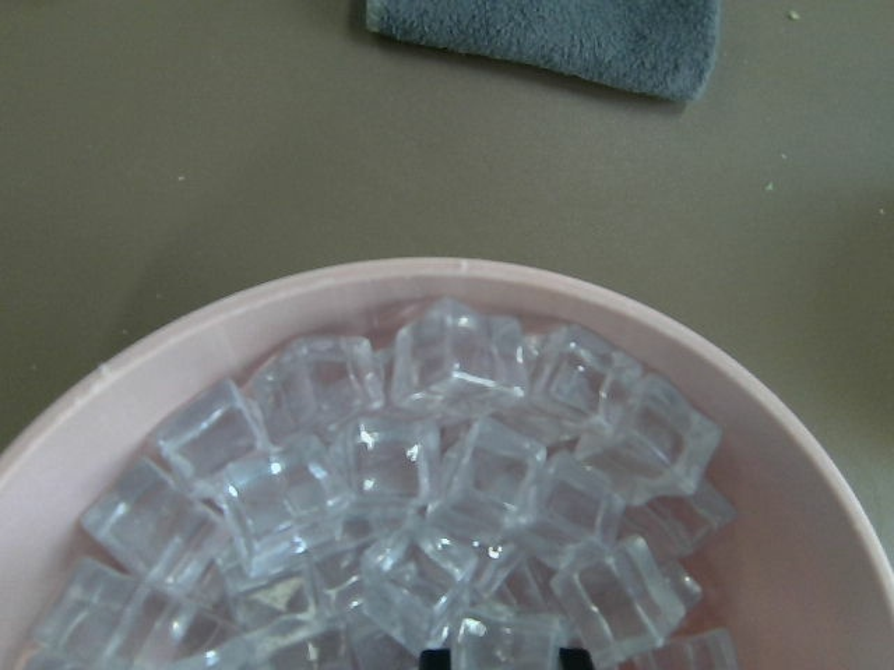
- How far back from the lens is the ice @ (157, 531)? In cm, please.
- 14.6 cm
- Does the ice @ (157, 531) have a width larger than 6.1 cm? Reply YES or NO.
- NO
